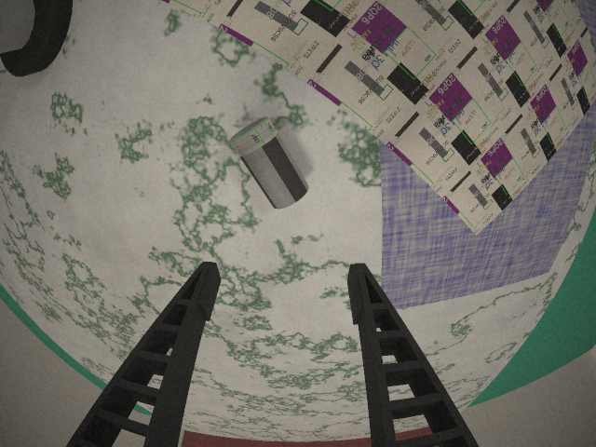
Q1. depth check: the battery located at column 270, row 163 beyond the spot at column 332, row 331? Return a boolean.
A1. False

Q2. Say how much deeper the spot at column 35, row 296 sits than the spot at column 479, row 264. (Unit: cm)
A2. About 9.5 centimeters

Q3. Estimate the camera's range to the spot at column 315, row 321. (Unit: cm)
A3. About 26.5 centimeters

Q4. what depth is the spot at column 443, row 16 at
(Unit: cm)
A4. About 10.7 centimeters

Q5. camera to the spot at column 225, row 93 distance pls
(Unit: cm)
A5. About 14.4 centimeters

